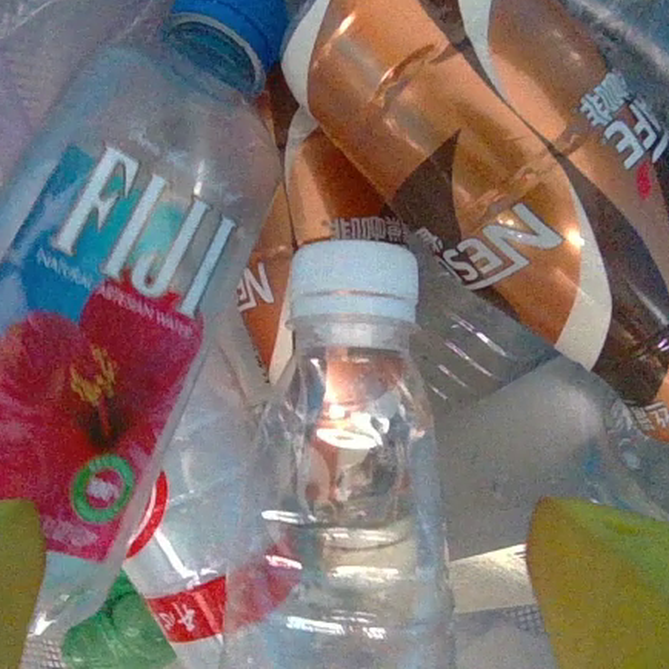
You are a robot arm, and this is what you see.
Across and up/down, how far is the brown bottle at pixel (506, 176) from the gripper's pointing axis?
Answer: 4.8 cm to the right, then 4.0 cm up
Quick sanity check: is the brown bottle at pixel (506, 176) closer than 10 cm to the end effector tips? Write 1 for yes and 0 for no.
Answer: 1
